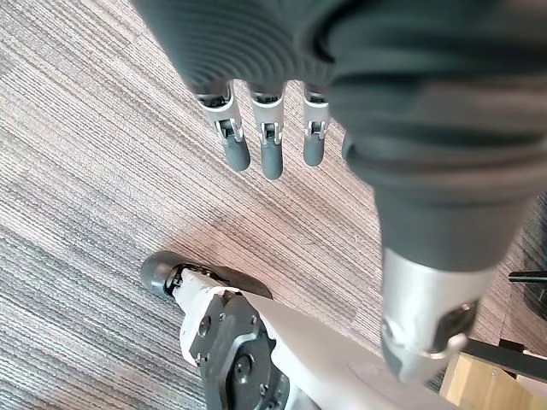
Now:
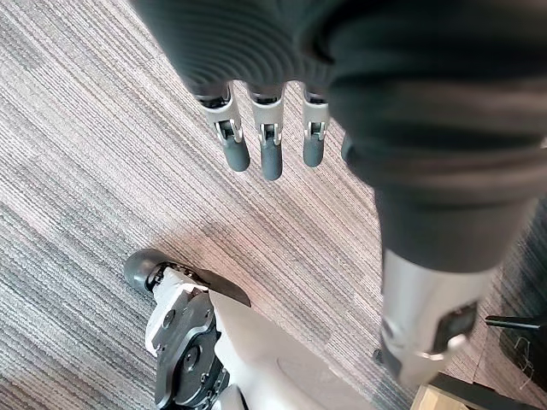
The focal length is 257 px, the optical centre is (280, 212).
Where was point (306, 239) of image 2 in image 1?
[320, 220]
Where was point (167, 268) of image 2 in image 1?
[185, 270]
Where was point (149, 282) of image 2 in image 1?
[168, 286]
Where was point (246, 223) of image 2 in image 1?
[256, 212]
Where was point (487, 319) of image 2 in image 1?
[510, 276]
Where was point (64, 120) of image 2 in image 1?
[48, 127]
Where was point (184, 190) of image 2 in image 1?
[187, 186]
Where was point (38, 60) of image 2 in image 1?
[7, 63]
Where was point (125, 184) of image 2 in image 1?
[124, 188]
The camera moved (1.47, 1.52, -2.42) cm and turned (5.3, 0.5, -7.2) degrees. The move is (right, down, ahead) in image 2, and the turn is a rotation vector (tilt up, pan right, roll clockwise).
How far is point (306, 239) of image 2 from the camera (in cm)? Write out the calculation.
Same point in image 1: (320, 220)
Lens distortion: small
Without the rotation = (320, 220) rotated by (-5.3, -0.5, 7.2) degrees = (315, 249)
Disparity in y = 249 - 239 = 10 px
Pixels from centre = 249 - 212 = 37 px
Depth = (focal length * move down - pixels from centre * move ahead) / disparity = (257 * 1.52 - 37 * (-2.42)) / 10 = (390.64 - (-89.54)) / 10 = 480.18 / 10 = 48.0 cm
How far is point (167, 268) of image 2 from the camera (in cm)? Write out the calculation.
Same point in image 1: (185, 270)
Lens distortion: small
Without the rotation = (185, 270) rotated by (-5.3, -0.5, 7.2) degrees = (172, 283)
Disparity in y = 283 - 268 = 15 px
Pixels from centre = 283 - 212 = 71 px
Depth = (focal length * move down - pixels from centre * move ahead) / disparity = (257 * 1.52 - 71 * (-2.42)) / 15 = (390.64 - (-171.82)) / 15 = 562.46 / 15 = 37.5 cm
